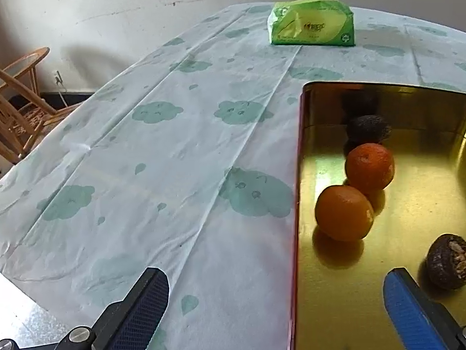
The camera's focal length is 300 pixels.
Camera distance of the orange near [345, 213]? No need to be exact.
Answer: 18 cm.
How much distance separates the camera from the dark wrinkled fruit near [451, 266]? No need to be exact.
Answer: 16 cm.
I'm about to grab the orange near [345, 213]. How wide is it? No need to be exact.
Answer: 4 cm.
